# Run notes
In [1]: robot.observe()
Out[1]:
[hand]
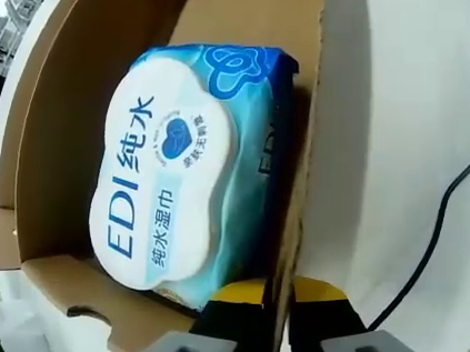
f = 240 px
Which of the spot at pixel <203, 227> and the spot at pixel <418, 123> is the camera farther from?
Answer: That's the spot at pixel <418, 123>.
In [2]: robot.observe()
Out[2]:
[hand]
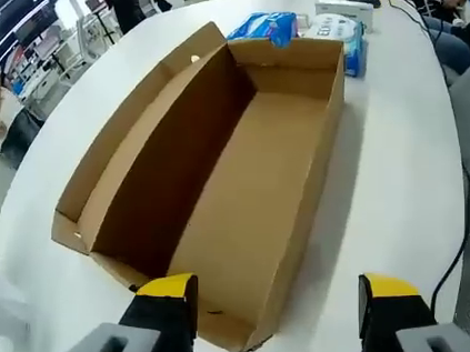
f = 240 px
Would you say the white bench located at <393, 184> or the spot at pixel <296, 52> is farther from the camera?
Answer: Looks like the spot at pixel <296, 52>.
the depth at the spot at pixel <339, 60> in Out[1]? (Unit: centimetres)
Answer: It's 12.9 cm away.
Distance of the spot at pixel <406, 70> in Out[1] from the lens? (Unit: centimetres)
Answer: About 11.3 cm.
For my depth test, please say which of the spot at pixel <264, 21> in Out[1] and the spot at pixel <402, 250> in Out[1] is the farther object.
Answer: I'd go with the spot at pixel <264, 21> in Out[1].
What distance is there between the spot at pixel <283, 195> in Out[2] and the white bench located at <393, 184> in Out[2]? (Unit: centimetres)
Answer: Estimated: 11.9 cm.
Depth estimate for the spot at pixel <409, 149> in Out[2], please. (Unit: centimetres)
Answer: About 21.4 cm.
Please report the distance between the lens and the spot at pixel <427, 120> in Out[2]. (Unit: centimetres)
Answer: Estimated at 22.2 cm.
